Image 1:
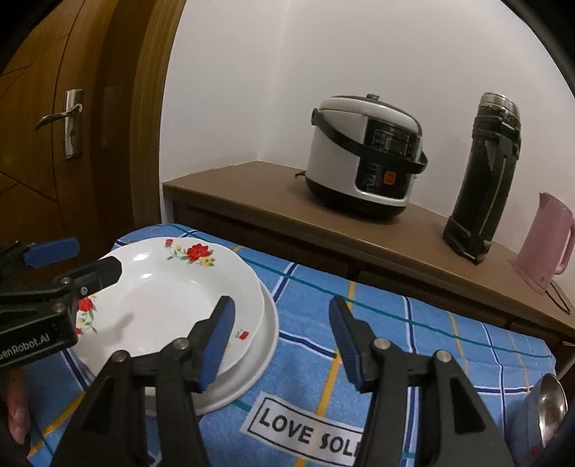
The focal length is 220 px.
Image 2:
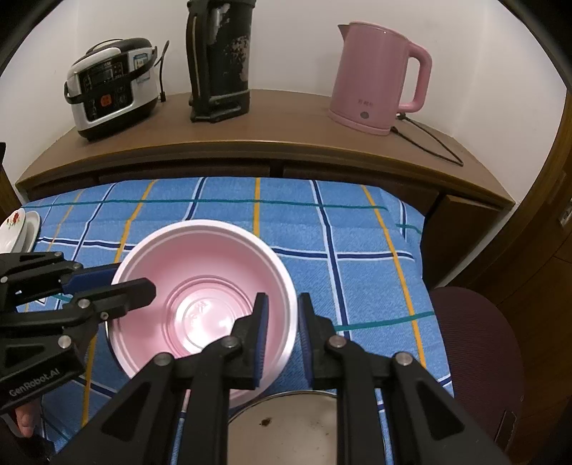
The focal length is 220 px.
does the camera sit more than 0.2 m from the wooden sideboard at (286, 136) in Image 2 yes
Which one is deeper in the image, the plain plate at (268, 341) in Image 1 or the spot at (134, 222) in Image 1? That's the spot at (134, 222) in Image 1.
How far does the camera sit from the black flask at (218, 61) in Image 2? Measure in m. Maybe 0.244 m.
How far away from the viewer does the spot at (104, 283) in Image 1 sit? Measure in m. That's 0.102 m.
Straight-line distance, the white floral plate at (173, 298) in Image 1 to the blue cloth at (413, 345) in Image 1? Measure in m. Looks like 0.254 m.
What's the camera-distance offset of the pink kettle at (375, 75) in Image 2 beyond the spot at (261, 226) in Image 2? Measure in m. Just about 0.038 m.
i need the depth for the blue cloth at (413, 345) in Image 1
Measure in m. Roughly 0.186 m.
